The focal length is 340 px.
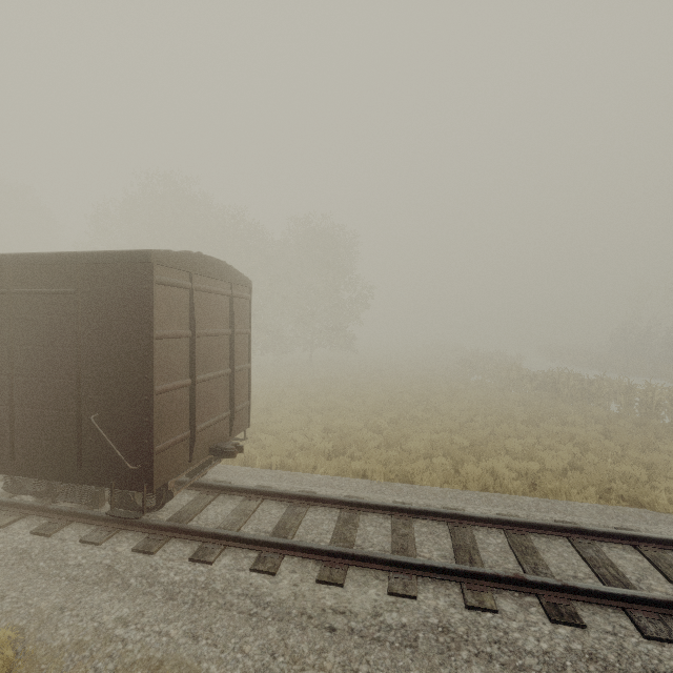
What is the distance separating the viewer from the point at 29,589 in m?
4.89

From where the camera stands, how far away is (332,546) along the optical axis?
5.38m

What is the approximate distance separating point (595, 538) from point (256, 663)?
5888mm

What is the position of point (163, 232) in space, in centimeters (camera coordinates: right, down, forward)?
(-1484, -888, 2886)

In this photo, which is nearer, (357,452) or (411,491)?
(411,491)

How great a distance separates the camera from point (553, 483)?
826cm

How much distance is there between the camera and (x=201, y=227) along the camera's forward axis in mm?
30062

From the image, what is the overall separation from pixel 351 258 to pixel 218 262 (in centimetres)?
2624

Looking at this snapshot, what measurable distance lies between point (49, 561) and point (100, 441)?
210 centimetres

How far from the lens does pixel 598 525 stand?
21.3ft

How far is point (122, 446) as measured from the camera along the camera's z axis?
205 inches

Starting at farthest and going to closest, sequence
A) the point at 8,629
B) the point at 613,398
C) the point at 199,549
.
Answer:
the point at 613,398 → the point at 199,549 → the point at 8,629

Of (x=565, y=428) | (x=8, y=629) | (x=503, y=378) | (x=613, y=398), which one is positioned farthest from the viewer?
(x=503, y=378)

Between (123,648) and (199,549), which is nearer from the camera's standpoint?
(123,648)

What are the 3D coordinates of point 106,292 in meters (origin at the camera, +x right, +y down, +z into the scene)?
(-3.54, -0.67, 5.18)

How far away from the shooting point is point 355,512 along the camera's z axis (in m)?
6.66

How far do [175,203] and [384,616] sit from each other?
3175 cm

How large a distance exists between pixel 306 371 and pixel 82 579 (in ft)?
76.3

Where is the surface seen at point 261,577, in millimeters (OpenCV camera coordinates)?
(-1116, 3583, 4996)

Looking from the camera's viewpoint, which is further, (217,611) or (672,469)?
(672,469)

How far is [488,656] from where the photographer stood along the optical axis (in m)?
3.99

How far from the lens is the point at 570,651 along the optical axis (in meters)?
3.99
